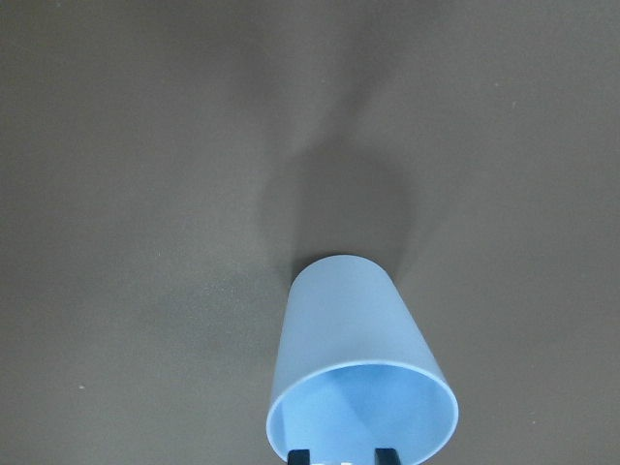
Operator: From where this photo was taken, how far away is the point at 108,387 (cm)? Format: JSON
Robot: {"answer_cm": 28.3}
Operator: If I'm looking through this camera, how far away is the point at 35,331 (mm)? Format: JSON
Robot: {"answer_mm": 255}
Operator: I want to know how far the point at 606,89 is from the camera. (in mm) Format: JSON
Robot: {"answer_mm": 196}
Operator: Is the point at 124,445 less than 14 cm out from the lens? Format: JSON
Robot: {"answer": false}
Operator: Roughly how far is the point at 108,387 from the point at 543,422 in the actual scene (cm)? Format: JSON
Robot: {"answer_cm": 30.3}
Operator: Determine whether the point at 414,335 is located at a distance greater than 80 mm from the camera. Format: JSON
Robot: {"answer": true}
